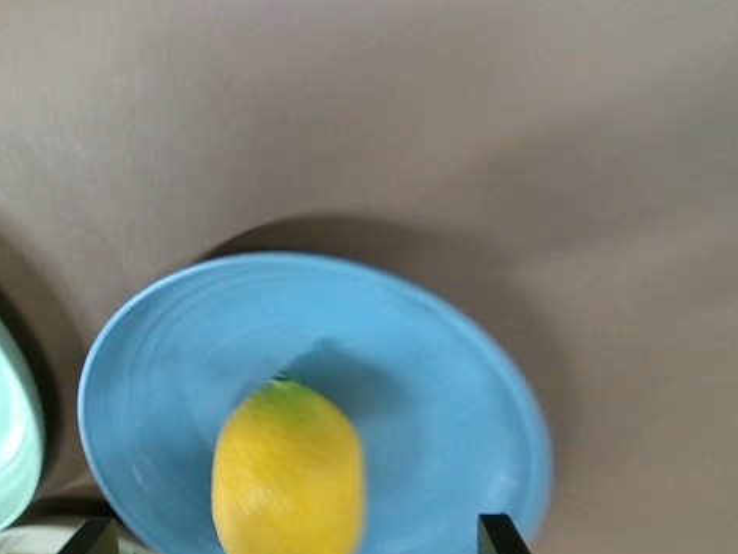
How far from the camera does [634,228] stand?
0.752 feet

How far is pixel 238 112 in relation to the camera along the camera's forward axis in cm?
23.1

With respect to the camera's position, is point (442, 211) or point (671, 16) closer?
point (671, 16)

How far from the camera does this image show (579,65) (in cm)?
20.9

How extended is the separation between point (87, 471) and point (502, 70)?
0.293m

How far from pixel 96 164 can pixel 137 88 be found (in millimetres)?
38

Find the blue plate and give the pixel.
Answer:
(431, 395)

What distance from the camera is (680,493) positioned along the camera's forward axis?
0.277 meters

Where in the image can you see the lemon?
(285, 483)

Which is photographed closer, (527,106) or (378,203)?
(527,106)

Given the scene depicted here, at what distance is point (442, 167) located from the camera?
9.02 inches

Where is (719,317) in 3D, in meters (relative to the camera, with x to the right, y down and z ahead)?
(0.135, 0.016, 0.239)

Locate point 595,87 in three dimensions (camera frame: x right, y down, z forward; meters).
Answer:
(0.076, -0.064, 0.211)

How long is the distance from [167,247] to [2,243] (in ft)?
0.269

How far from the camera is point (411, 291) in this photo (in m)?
0.237

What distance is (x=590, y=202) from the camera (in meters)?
0.227

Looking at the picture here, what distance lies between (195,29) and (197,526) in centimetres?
23.6

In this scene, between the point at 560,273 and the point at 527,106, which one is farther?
the point at 560,273

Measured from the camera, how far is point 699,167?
217mm
